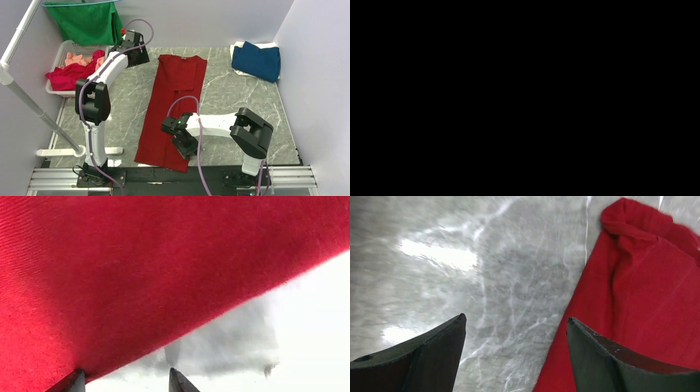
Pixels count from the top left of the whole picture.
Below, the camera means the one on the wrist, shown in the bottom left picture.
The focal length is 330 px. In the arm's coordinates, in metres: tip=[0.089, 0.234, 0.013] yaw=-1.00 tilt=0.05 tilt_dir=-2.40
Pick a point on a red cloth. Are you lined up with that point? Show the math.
Red cloth: at (73, 247)
Where the gripper would land: (125, 370)
Offset right in the picture: about -0.014 m
Offset up in the picture: about 0.069 m
Picture right, in the arm's axes = (cos(yaw), sin(yaw)) = (cos(-1.00), sin(-1.00)) = (0.540, -0.841)
Picture up, in the arm's axes = (-sin(yaw), cos(yaw)) = (0.841, 0.540)
Move = offset right * picture right + offset up * picture up = -0.014 * (0.540, -0.841) + 0.069 * (0.841, 0.540) = (0.050, 0.049) m
Goal = tip + move = (0.089, 0.234) + (0.050, 0.049) = (0.139, 0.283) m
Length of the move = sqrt(0.050^2 + 0.049^2) = 0.070 m
Lined up (within 0.02 m)? 0.070 >= 0.02, so no
